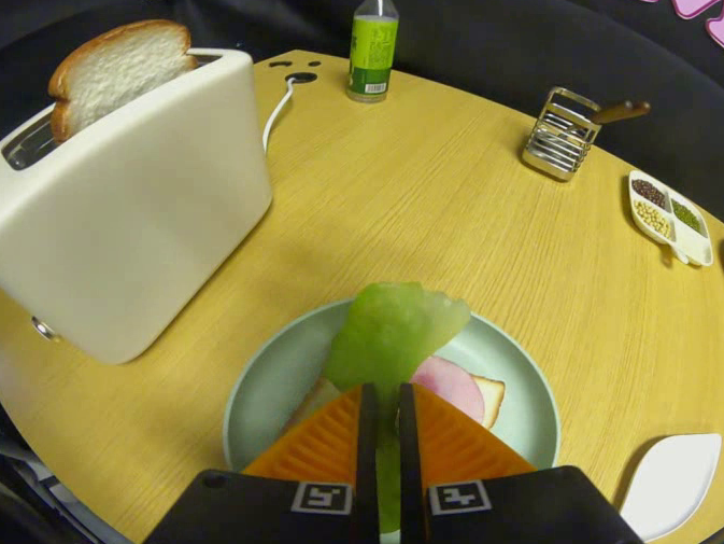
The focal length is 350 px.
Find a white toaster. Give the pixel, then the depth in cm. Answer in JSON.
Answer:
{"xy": [126, 215], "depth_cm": 15.6}

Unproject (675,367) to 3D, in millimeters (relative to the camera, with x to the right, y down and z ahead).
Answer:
(300, 116, 230)

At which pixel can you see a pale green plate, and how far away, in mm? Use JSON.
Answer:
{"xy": [280, 379], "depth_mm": 214}

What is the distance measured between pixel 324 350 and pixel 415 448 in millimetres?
141

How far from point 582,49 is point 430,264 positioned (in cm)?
52.2

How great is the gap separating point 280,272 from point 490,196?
0.804 feet

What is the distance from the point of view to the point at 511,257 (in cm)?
31.2

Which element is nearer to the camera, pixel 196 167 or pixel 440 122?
pixel 196 167

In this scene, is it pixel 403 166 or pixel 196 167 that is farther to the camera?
pixel 403 166

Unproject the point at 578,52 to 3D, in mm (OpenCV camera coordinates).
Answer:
(355, -421, 395)

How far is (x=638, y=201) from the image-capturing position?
357mm

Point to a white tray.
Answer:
(672, 483)

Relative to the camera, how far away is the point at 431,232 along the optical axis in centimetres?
32.8

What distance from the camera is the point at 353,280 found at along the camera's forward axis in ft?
0.947

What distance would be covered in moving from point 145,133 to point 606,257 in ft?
1.373

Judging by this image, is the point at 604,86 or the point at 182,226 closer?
the point at 182,226

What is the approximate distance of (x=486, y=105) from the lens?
0.538m

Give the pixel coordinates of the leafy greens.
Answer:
(395, 335)

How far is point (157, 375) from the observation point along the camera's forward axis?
224 millimetres

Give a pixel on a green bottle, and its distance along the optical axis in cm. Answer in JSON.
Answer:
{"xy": [372, 43], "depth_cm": 38.6}

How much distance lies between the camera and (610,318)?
0.269 metres

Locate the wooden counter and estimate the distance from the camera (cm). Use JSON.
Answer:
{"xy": [448, 215], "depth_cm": 34.4}

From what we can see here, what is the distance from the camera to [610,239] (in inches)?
13.20
